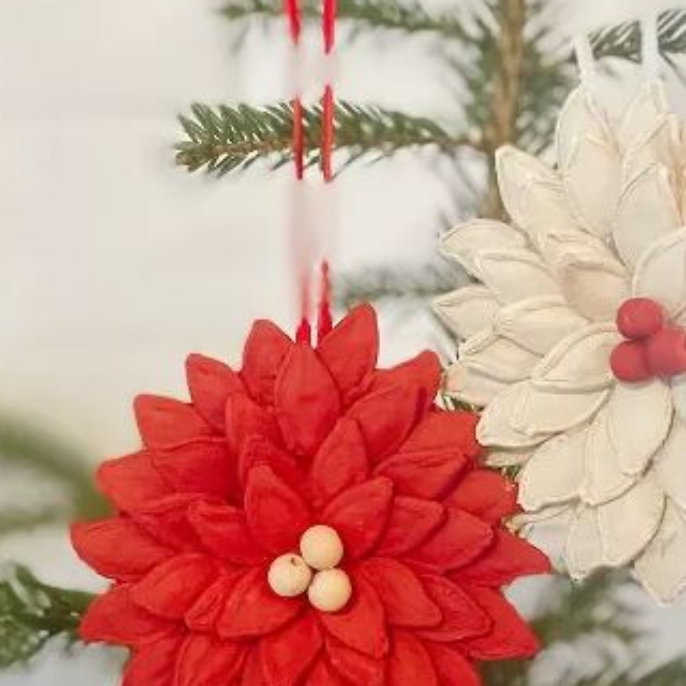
**Question:** Guess how far the ornament center beads @ (x=650, y=344) is from the lens. Measure in m. Roughly is fine.
**Answer:** 0.44m.

**Question:** Camera distance of the hanging ornament @ (x=305, y=509)? Measure in m. Roughly is fine.
**Answer:** 0.45m.

**Question:** will need to grip the ornament center beads @ (x=650, y=344), how wide is it
Measure in m. Roughly is fine.
**Answer:** 0.02m.

**Question:** Could you tell me how long the red ornament petal @ (x=305, y=401) is in the real world? Measure in m. Roughly is fine.
**Answer:** 0.02m.

**Question:** How far off is the red ornament petal @ (x=305, y=401) from whoever took this picture? Measure in m. Roughly is fine.
**Answer:** 0.45m.

